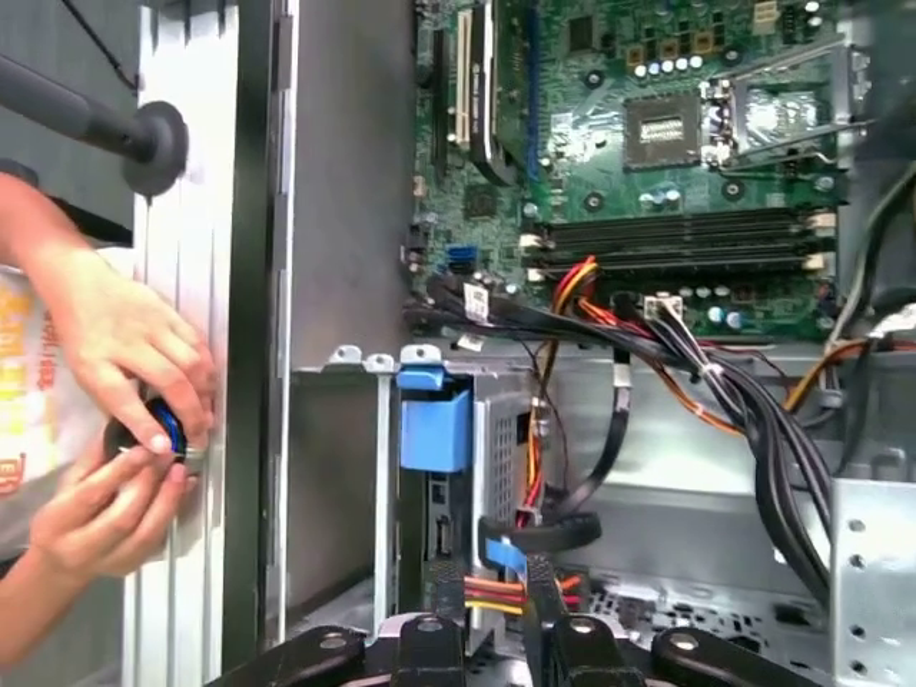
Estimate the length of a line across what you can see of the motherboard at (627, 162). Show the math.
Real size ~ 24.5 cm
Opposite edges: (417, 153), (842, 173)
Apparent size = sqrt((842 - 417)**2 + (173 - 153)**2) = 425 px
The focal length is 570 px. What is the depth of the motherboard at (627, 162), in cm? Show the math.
Depth = focal length * real size / apparent size = 570 * 24.5 / 425 = 32.9 cm
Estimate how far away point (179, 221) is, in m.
0.487
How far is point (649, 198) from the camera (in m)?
0.324
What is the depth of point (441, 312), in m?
0.310
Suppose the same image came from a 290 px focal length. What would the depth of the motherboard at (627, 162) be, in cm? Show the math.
Depth = focal length * real size / apparent size = 290 * 24.5 / 425 = 16.7 cm
